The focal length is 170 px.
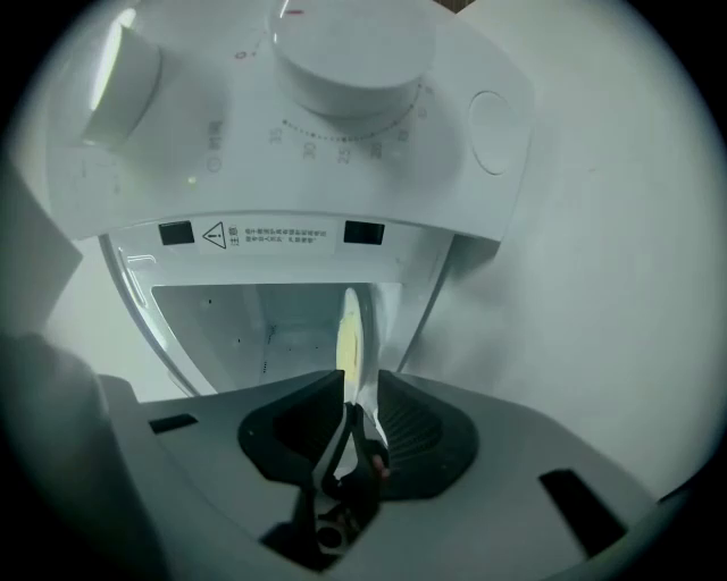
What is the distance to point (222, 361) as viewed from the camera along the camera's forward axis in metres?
0.178

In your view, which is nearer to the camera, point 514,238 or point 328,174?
point 328,174

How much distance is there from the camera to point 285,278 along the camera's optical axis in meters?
0.091

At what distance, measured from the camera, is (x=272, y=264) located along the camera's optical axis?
0.085m

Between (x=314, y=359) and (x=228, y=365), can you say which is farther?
(x=314, y=359)

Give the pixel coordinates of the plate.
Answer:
[351, 340]

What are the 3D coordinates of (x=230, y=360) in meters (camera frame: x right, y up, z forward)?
(-0.195, -0.104, 0.205)

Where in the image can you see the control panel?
(341, 91)

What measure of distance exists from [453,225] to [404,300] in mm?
72

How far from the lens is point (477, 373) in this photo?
0.333ft

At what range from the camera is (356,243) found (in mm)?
91

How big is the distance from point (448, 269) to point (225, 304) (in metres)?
0.296

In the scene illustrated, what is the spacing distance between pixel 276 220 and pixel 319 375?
3.33 inches

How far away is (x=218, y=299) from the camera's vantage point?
200 mm

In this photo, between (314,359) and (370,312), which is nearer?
(370,312)

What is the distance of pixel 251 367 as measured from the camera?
0.919 feet

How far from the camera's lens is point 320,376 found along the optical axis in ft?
0.289

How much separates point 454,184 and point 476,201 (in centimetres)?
1.5

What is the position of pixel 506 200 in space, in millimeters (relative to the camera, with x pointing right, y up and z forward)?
(72, 45, 65)
